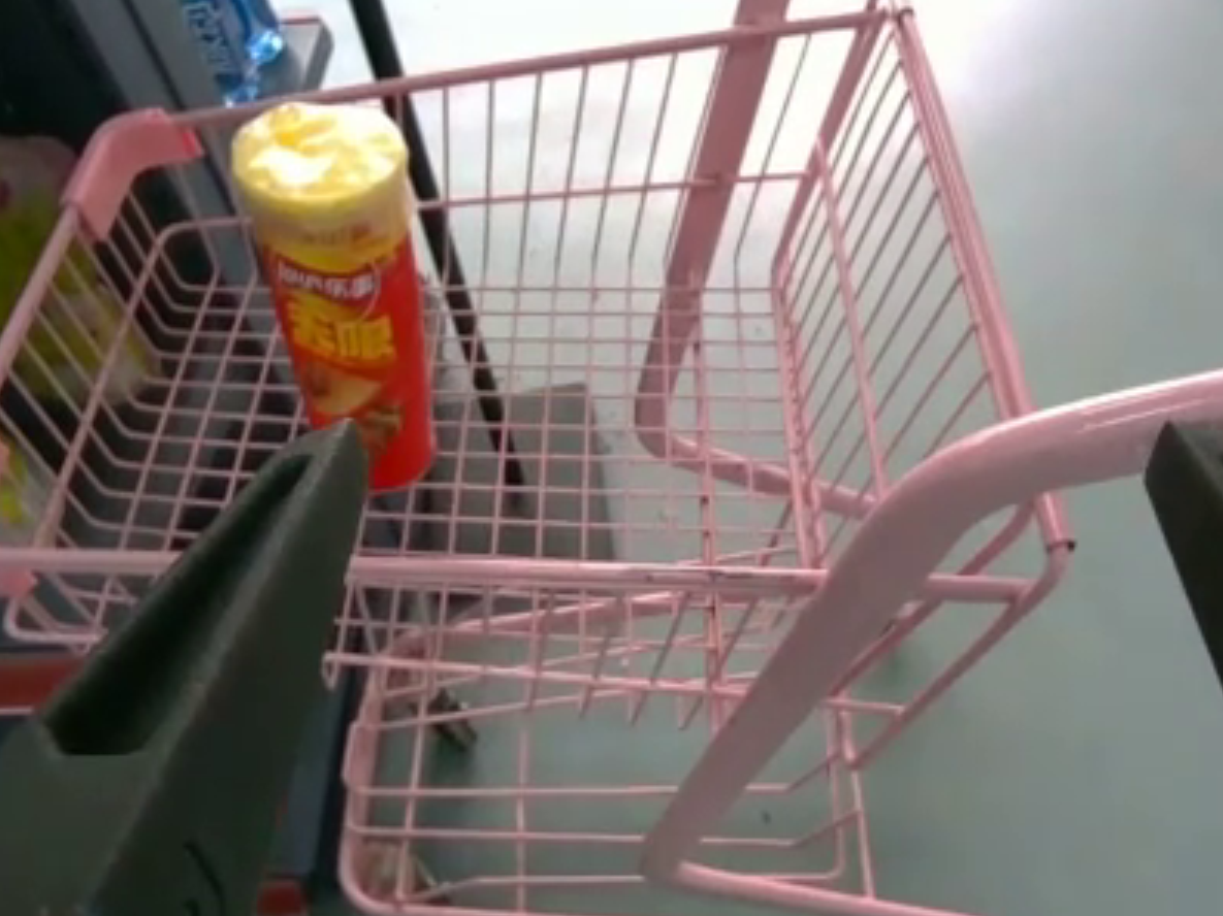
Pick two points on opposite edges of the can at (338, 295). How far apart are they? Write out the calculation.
Physical span ≈ 6.8 cm
Edges: (273, 303), (418, 287)
Apparent span = √((418 - 273)² + (303 - 287)²) = 146 px
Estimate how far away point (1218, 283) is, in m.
1.534
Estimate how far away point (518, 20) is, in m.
2.052
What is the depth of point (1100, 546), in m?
1.216
